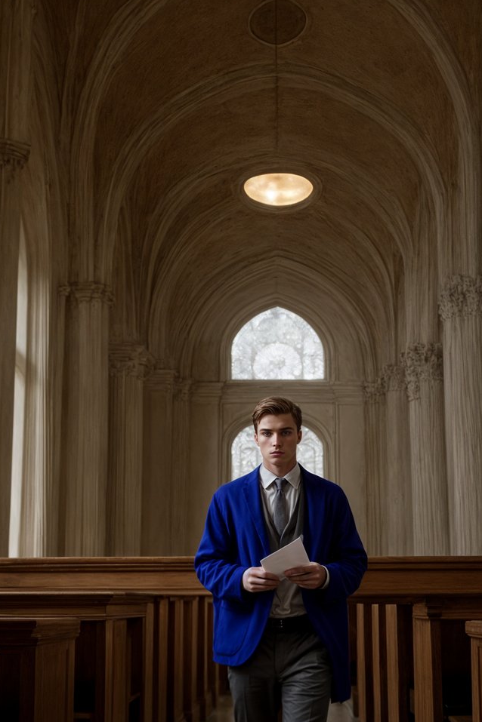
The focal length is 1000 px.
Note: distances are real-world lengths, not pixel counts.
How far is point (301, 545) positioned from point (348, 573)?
342 millimetres

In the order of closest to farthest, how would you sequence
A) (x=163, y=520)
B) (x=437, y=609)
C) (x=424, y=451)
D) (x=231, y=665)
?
1. (x=231, y=665)
2. (x=437, y=609)
3. (x=424, y=451)
4. (x=163, y=520)

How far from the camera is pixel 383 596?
17.8 feet

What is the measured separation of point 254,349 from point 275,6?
35.3 ft

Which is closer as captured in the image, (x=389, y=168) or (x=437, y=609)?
(x=437, y=609)

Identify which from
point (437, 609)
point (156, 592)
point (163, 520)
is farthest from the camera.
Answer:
point (163, 520)

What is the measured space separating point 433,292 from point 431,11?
19.0 feet

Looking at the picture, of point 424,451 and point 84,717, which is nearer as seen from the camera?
point 84,717

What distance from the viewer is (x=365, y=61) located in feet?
60.0

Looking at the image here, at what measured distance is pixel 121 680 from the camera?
480 cm

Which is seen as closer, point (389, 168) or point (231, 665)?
point (231, 665)

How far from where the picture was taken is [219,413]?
2586 centimetres

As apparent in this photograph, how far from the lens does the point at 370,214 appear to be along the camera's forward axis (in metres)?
23.2

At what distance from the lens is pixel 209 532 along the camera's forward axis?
12.5 feet

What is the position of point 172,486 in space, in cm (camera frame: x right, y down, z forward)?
(-169, 313, 2456)

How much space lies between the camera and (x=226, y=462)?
2546 centimetres

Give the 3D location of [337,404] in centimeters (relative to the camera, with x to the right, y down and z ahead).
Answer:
(249, 114, 2573)

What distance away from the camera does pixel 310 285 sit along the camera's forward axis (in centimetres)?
2659

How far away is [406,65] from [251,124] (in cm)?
427

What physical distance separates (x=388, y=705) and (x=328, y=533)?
7.66 ft

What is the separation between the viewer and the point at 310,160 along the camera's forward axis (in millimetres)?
22036

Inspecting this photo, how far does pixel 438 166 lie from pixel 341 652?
15641 mm

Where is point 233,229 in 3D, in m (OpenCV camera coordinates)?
(-0.17, -3.22, 24.87)
